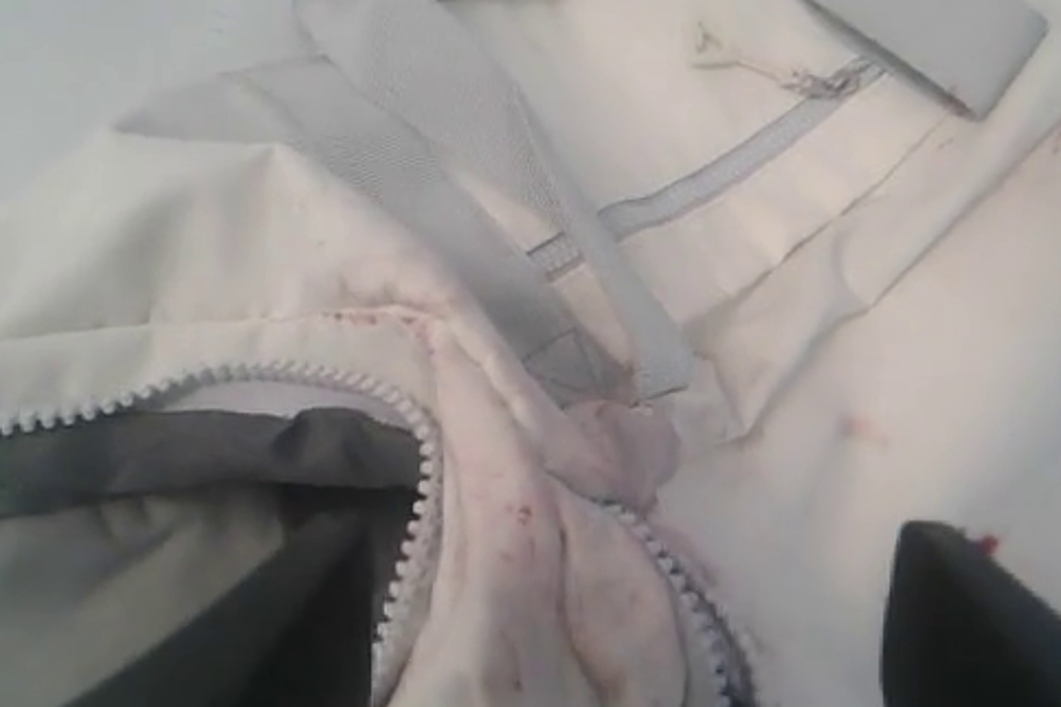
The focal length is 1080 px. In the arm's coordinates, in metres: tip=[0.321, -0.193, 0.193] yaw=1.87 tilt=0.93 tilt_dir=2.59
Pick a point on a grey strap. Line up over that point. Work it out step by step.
Grey strap: pixel (392, 38)
Where the gripper would land: (95, 552)
Gap right in the image ≈ 0.059 m
Gap up in the image ≈ 0.133 m
Image right, in the arm's axes = (cos(yaw), sin(yaw)) = (cos(1.87), sin(1.87)) = (-0.295, 0.956)
Image up, in the arm's axes = (-sin(yaw), cos(yaw)) = (-0.956, -0.295)
Move = gap right × image right + gap up × image up = 0.059 × (-0.295, 0.956) + 0.133 × (-0.956, -0.295) = (-0.145, 0.017) m
Target = tip + move = (0.321, -0.193) + (-0.145, 0.017) = (0.176, -0.176) m
Length of the move = √((-0.145)² + 0.017²) = 0.146 m
Lined up before moving (within 0.02 m)? 0.146 ≥ 0.02, so no
